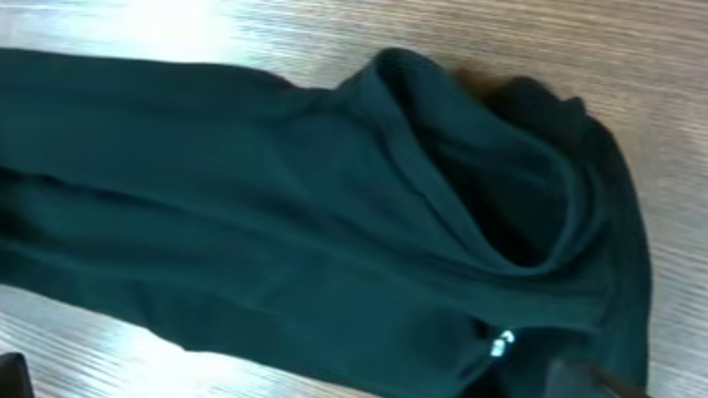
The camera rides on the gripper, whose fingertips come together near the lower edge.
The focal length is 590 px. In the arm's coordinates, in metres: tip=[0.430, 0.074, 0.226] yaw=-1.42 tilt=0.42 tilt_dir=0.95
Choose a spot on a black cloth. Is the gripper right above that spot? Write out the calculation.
Black cloth: pixel (364, 227)
Going straight down, the gripper lands at: (430, 189)
Offset right in the image ≈ -0.034 m
Offset up in the image ≈ -0.025 m
Image right, in the arm's axes = (cos(yaw), sin(yaw)) = (cos(-1.42), sin(-1.42)) = (0.150, -0.989)
Image up, in the arm's axes = (-sin(yaw), cos(yaw)) = (0.989, 0.150)
Move = offset right × image right + offset up × image up = -0.034 × (0.150, -0.989) + (-0.025) × (0.989, 0.150) = (-0.030, 0.030) m
Goal = tip + move = (0.430, 0.074) + (-0.030, 0.030) = (0.400, 0.104) m
Length of the move = √((-0.030)² + 0.030²) = 0.042 m
Lined up (within 0.02 m)? 0.042 ≥ 0.02, so no
